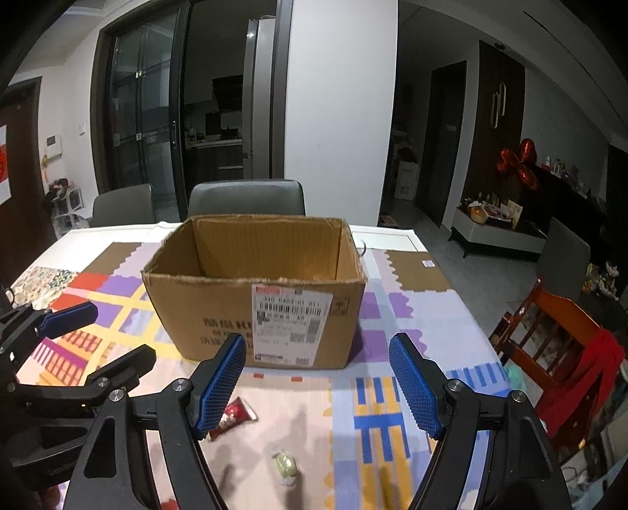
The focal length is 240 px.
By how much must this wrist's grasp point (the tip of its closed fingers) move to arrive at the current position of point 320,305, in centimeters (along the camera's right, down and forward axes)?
(0.2, -0.3, 9.8)

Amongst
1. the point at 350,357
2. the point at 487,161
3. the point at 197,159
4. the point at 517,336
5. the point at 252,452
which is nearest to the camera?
the point at 252,452

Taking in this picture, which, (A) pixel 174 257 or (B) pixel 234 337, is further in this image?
(A) pixel 174 257

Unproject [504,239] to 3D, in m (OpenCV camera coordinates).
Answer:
(1.907, -0.316, 1.913)

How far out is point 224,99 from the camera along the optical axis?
2696 mm

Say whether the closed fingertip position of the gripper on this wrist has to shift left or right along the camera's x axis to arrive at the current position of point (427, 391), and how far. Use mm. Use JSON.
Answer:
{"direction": "right", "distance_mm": 39}

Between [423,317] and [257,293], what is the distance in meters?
0.305

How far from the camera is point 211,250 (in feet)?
1.162

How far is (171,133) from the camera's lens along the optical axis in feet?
3.932

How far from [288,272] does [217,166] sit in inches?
132.32

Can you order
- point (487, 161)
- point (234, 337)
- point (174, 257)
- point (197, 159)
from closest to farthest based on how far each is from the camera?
point (234, 337) → point (174, 257) → point (487, 161) → point (197, 159)

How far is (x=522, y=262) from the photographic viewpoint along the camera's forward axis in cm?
213.0

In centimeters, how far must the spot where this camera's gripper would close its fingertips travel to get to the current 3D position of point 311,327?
12.0

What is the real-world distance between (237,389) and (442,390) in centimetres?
26.8

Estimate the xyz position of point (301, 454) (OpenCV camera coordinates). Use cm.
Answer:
(-1.8, 20.0, 20.6)

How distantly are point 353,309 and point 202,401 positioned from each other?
0.597ft

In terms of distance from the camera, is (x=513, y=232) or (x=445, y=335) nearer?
(x=445, y=335)

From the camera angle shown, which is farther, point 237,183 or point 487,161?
point 487,161

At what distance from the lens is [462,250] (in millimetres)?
2214

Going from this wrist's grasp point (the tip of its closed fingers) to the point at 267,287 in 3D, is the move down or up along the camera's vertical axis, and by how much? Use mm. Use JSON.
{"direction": "up", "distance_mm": 21}

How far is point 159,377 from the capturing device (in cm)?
26.0

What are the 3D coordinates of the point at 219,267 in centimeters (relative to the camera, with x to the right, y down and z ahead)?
(-16.0, -0.5, 37.3)

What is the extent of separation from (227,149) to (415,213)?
274.0 cm

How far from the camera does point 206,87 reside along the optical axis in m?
2.477

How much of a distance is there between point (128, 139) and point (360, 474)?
2139mm

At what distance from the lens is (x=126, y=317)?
33.9cm

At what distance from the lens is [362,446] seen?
21.6 centimetres
